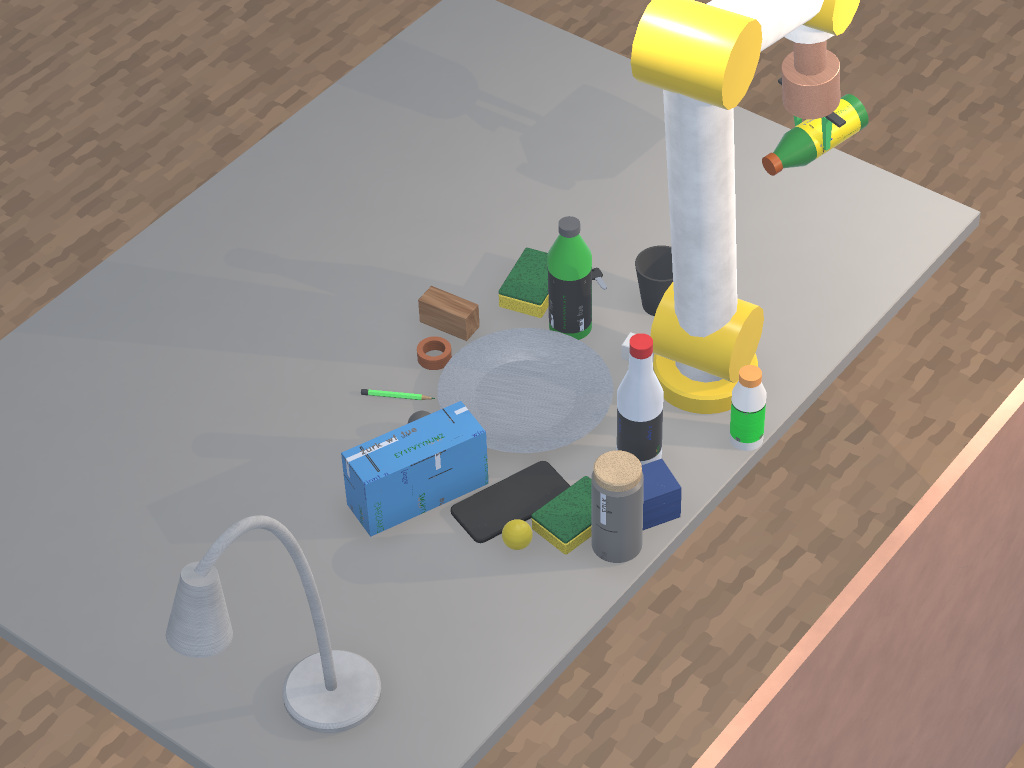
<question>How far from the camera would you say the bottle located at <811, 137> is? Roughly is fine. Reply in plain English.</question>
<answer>Around 3.2 meters.</answer>
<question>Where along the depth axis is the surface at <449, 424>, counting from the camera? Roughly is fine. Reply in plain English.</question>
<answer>About 3.0 meters.</answer>
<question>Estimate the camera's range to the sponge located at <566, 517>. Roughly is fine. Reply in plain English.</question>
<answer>Estimated at 3.0 meters.</answer>
